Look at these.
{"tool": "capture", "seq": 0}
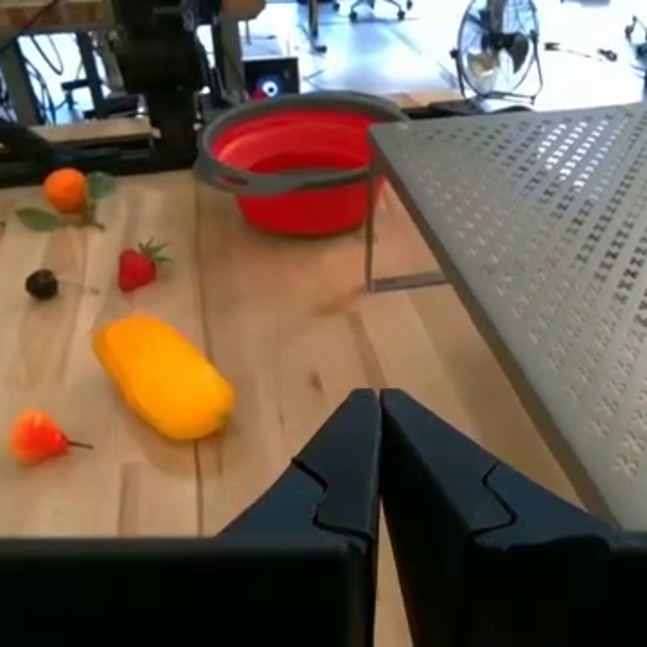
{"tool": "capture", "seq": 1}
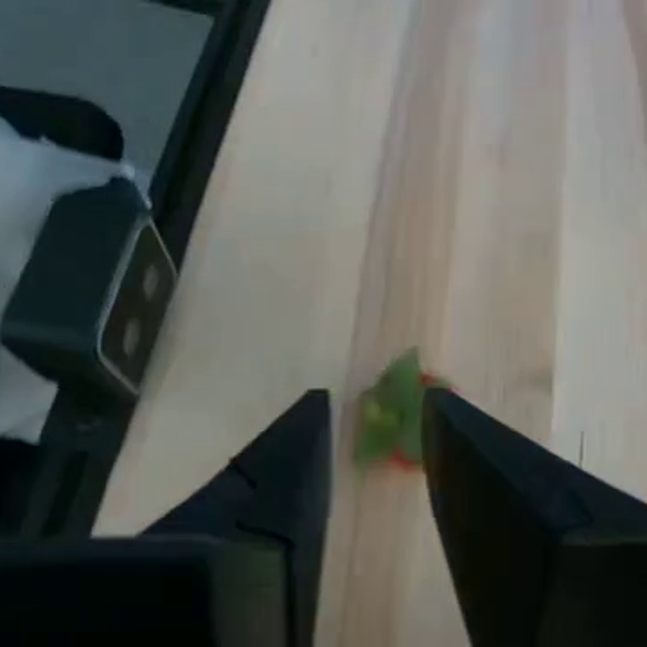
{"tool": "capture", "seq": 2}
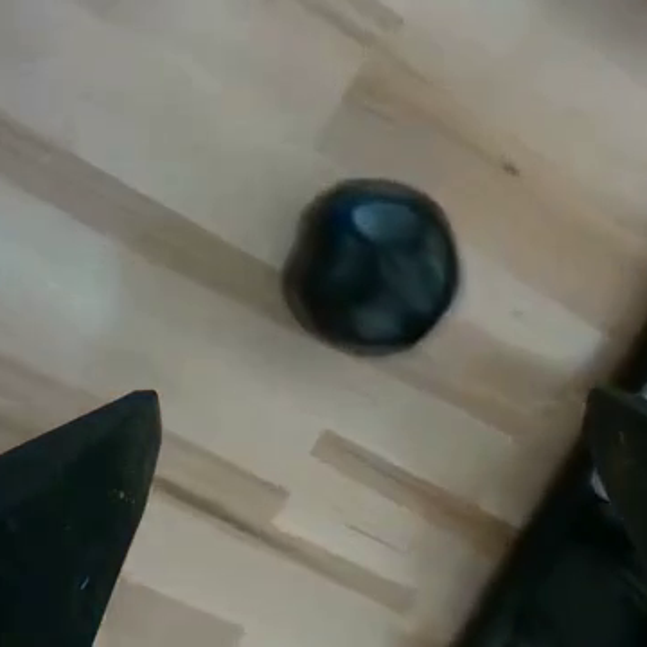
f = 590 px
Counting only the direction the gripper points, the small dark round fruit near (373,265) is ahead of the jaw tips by seven centimetres.
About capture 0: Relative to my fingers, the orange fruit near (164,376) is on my left.
